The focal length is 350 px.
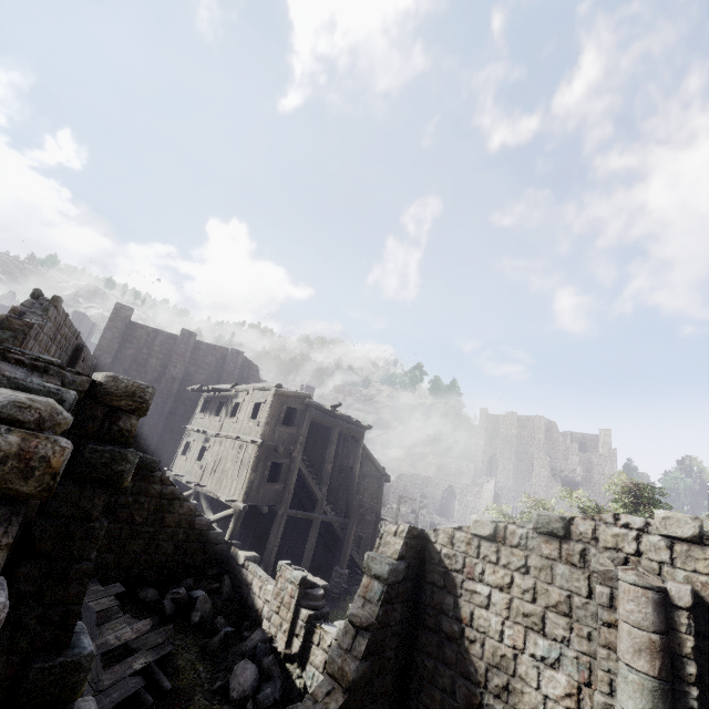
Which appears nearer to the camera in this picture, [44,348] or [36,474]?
[36,474]

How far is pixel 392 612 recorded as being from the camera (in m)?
8.45

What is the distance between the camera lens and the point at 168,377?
28.8 metres

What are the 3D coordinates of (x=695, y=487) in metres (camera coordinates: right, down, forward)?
(60.63, 23.76, 63.09)

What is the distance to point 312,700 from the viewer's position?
7.30 meters

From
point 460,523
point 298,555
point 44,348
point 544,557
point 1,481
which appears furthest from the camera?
point 460,523

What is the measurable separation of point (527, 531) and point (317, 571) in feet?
54.4

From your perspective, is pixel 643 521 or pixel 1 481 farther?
pixel 643 521

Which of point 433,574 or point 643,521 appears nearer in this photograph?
point 643,521

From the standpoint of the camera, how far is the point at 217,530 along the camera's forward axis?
49.0 ft

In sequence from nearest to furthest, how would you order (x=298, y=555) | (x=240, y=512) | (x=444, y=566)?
1. (x=444, y=566)
2. (x=240, y=512)
3. (x=298, y=555)

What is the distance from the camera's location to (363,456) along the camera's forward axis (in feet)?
81.2

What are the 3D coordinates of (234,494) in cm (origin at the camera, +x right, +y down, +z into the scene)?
(-569, 663, 1678)

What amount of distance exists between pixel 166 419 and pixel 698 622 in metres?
30.9

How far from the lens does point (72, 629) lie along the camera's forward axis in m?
4.34

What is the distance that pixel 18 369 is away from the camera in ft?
12.8

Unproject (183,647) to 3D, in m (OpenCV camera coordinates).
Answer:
(-5.12, 8.77, 10.61)

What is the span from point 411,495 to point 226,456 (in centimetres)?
3374

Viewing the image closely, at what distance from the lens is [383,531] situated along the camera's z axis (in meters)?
9.38

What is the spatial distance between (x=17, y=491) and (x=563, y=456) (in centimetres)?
6801

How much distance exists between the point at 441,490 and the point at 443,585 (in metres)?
39.2

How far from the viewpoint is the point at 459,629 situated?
8.19 m

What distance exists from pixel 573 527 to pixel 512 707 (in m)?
3.70
